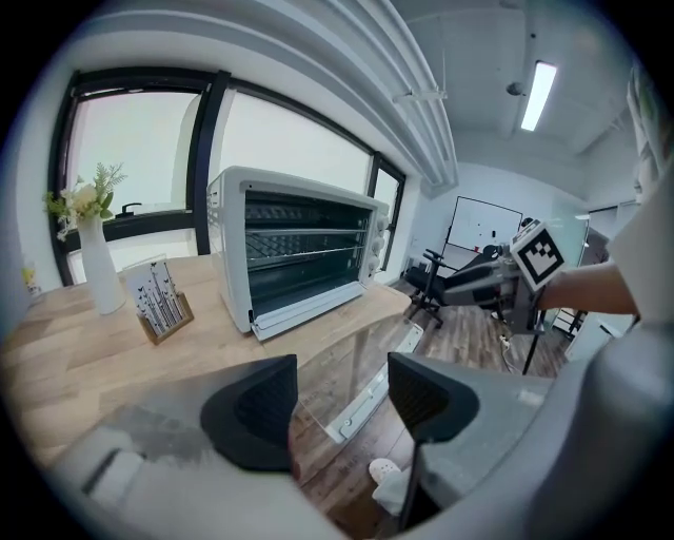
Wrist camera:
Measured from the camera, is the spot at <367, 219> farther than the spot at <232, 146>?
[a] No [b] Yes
[a] No
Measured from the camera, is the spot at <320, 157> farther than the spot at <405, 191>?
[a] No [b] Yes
[a] No
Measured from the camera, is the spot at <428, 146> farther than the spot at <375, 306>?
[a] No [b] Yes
[b] Yes
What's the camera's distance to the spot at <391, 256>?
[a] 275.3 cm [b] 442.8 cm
[a] 275.3 cm
